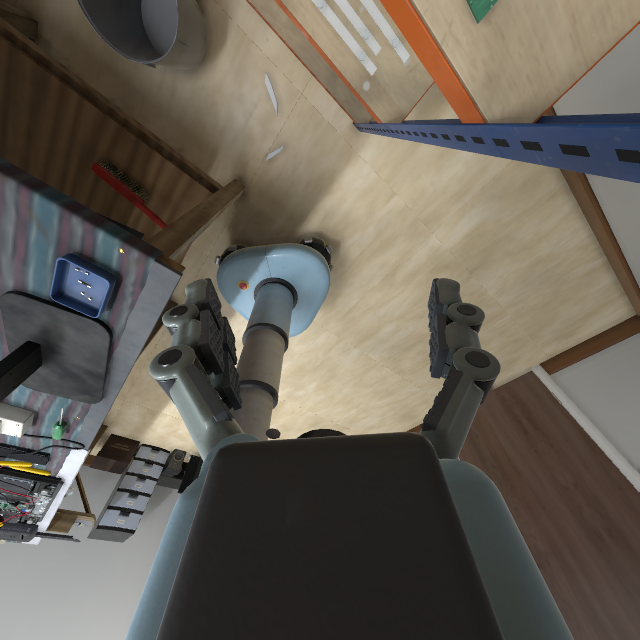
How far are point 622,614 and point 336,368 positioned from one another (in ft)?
5.653

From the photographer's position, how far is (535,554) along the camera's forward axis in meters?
1.408

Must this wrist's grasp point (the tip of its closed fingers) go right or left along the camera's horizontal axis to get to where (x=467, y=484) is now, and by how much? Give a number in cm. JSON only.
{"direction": "right", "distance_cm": 2.5}

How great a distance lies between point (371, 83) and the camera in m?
0.508

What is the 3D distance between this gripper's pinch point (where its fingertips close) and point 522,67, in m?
0.246

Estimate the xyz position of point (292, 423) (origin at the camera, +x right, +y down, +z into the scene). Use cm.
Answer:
(-25.2, 94.7, 228.9)

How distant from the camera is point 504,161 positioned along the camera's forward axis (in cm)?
104.5

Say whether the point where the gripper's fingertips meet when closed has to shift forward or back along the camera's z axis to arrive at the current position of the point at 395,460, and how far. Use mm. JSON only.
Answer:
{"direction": "back", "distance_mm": 114}

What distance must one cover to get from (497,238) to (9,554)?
408.9cm

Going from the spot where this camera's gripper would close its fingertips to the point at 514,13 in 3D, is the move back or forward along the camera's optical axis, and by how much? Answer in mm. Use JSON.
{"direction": "forward", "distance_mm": 32}

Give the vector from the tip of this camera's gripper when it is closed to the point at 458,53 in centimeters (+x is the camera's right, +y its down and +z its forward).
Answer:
(10.2, -19.0, 4.3)

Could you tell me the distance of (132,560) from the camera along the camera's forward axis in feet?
7.727

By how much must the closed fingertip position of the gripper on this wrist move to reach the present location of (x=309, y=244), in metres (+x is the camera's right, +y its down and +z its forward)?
(-0.049, -0.324, 0.964)

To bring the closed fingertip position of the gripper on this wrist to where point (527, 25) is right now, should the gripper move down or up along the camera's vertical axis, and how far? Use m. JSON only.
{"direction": "up", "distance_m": 0.202}

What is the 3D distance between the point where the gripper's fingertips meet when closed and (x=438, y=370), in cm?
7.0

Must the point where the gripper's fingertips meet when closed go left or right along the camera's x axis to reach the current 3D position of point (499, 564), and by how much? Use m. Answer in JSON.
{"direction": "right", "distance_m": 0.025}

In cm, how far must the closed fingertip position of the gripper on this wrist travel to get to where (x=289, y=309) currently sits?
87.3

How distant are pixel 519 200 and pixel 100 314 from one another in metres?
1.580

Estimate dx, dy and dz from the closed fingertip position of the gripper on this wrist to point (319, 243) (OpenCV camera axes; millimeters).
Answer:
(-5, -333, 979)

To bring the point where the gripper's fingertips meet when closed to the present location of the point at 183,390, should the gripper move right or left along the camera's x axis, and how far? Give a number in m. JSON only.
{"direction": "left", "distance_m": 0.046}
